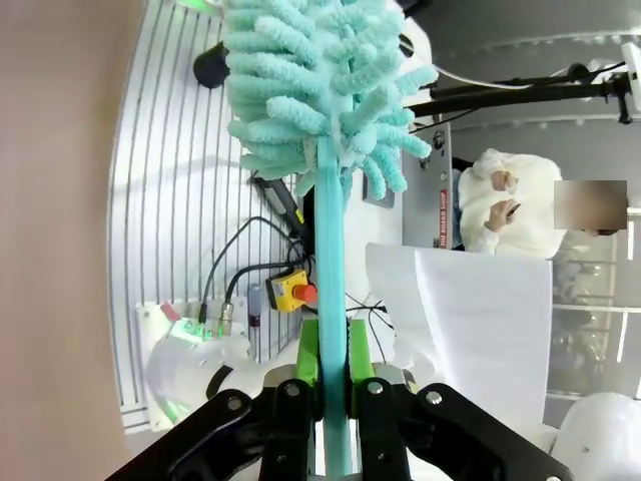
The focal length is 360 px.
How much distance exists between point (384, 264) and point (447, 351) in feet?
0.779

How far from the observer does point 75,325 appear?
36.7 cm

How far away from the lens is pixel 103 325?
0.397 meters

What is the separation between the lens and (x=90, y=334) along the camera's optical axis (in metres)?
0.382

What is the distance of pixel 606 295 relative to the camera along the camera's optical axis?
1.650m

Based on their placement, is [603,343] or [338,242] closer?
[338,242]

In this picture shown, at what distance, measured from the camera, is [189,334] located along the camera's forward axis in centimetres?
58.4

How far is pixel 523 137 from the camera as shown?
1.918 meters

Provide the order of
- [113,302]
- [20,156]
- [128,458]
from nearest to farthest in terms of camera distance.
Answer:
[20,156] < [128,458] < [113,302]

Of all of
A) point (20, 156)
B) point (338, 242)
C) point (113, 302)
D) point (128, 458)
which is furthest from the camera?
point (113, 302)

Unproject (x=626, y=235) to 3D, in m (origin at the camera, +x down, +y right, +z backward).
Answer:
(-0.057, 1.757, -1.559)

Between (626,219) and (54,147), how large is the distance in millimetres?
1574

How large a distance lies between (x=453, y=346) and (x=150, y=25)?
88.4cm

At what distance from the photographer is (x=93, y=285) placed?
388mm

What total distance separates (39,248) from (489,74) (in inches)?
97.96

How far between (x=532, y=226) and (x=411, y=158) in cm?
60.6

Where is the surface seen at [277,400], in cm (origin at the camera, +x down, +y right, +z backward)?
(4.5, -1.2, -9.9)

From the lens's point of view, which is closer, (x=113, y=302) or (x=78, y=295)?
(x=78, y=295)

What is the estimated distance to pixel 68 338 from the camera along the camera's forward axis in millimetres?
358

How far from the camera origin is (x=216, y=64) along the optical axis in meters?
0.620

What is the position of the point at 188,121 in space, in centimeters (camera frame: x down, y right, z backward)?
(-24.0, -25.5, -64.4)

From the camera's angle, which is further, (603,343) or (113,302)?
(603,343)

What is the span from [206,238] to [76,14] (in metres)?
0.466
